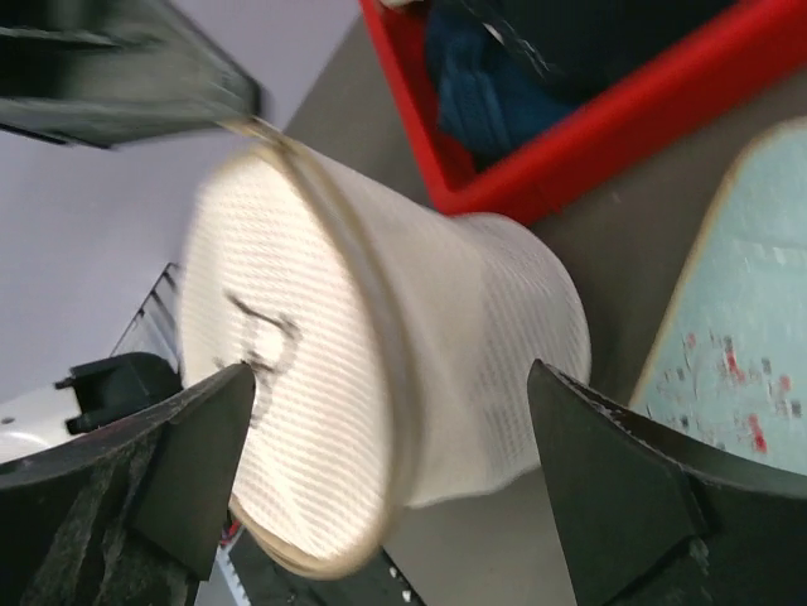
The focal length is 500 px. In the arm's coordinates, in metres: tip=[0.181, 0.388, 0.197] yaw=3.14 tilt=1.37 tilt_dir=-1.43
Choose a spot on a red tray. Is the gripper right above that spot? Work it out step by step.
Red tray: pixel (747, 49)
Going straight down, the gripper lands at: (481, 413)
Gap right in the picture ≈ 0.134 m
Gap up in the picture ≈ 0.181 m
Picture right, in the arm's axes = (cos(yaw), sin(yaw)) = (cos(3.14), sin(3.14)) = (-1.000, 0.002)
Picture up, in the arm's axes = (-sin(yaw), cos(yaw)) = (-0.002, -1.000)
Move = gap right × picture right + gap up × picture up = 0.134 × (-1.000, 0.002) + 0.181 × (-0.002, -1.000) = (-0.134, -0.181) m
Goal = tip + move = (0.181, 0.388) + (-0.134, -0.181) = (0.047, 0.207) m
Distance to move = √((-0.134)² + (-0.181)²) = 0.225 m
Lined up (within 0.02 m)? 0.225 ≥ 0.02, so no
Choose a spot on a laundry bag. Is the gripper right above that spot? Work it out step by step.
Laundry bag: pixel (391, 322)
Going straight down, the gripper lands at: (481, 413)
Gap right in the picture ≈ -0.001 m
Gap up in the picture ≈ 0.018 m
Picture right, in the arm's axes = (cos(yaw), sin(yaw)) = (cos(3.14), sin(3.14)) = (-1.000, 0.002)
Picture up, in the arm's axes = (-sin(yaw), cos(yaw)) = (-0.002, -1.000)
Move = gap right × picture right + gap up × picture up = -0.001 × (-1.000, 0.002) + 0.018 × (-0.002, -1.000) = (0.001, -0.018) m
Goal = tip + move = (0.181, 0.388) + (0.001, -0.018) = (0.182, 0.370) m
Distance to move = √(0.001² + (-0.018)²) = 0.018 m
Lined up (within 0.02 m)? 0.018 < 0.02, so yes
